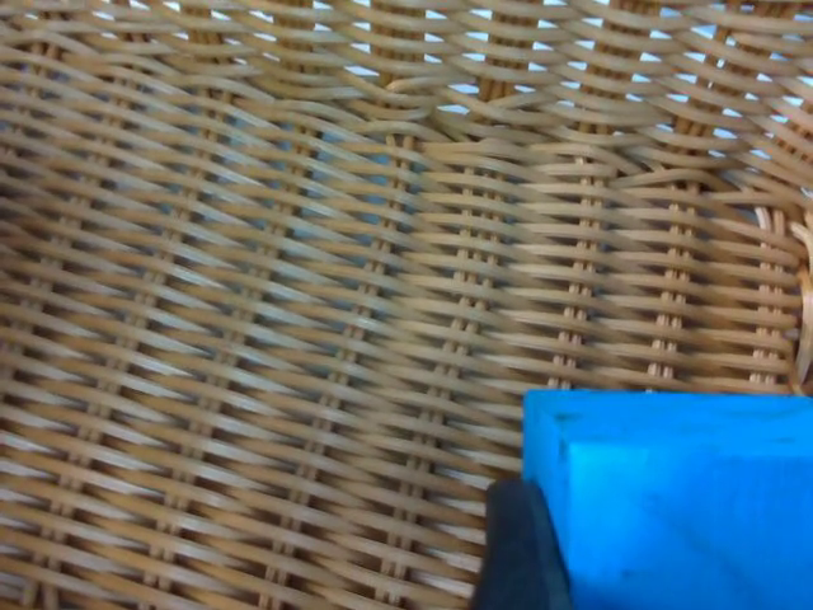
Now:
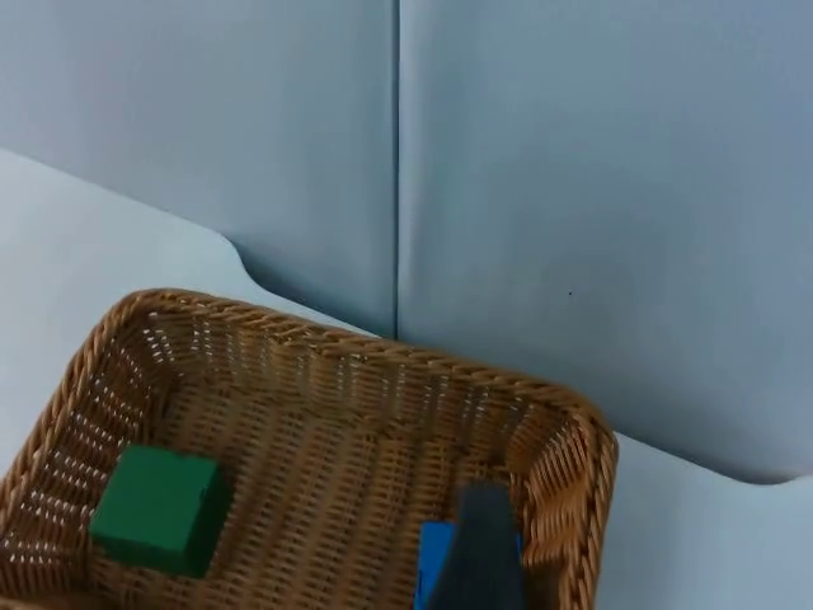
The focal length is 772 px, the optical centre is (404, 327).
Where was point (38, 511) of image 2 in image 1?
out of view
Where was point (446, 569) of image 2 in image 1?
on the gripper
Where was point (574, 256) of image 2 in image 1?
out of view
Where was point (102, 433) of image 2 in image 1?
out of view
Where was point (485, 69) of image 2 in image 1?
out of view
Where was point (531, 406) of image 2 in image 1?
out of view
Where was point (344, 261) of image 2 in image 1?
out of view
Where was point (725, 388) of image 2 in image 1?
out of view
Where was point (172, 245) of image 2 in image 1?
out of view
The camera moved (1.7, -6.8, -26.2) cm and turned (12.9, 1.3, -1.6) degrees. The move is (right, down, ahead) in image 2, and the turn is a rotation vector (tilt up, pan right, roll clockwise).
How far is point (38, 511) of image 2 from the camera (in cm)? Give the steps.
Match in image 1: out of view, so can't triangulate
Depth ≈ 39.9 cm
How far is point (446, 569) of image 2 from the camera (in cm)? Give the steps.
Match in image 1: it moves with the camera, so can't triangulate
Depth ≈ 9.0 cm
